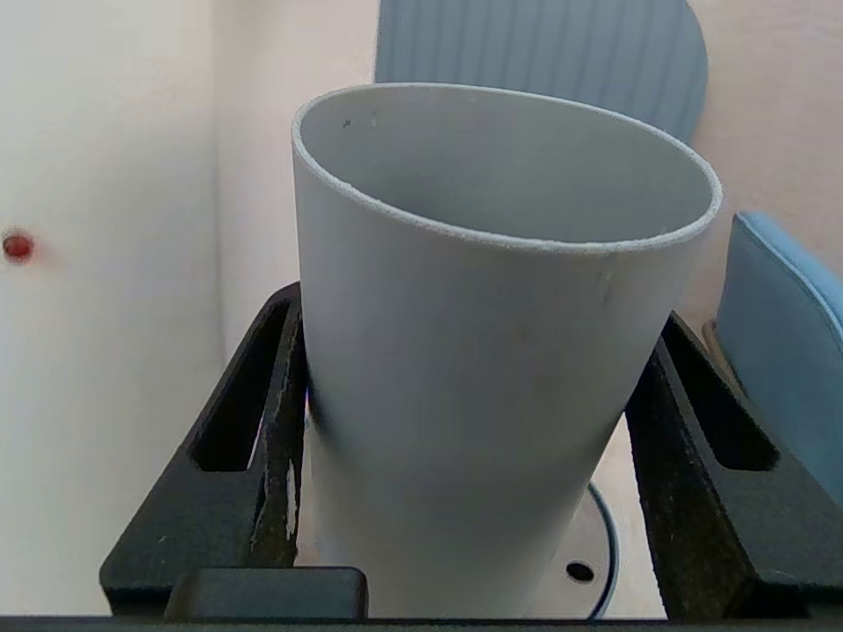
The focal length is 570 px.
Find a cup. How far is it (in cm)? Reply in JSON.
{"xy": [507, 209], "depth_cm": 13.4}
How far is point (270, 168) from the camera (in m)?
0.163
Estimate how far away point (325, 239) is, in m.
0.082
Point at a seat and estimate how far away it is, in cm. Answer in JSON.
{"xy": [796, 343], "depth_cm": 59.2}
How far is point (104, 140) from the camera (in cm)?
12.7
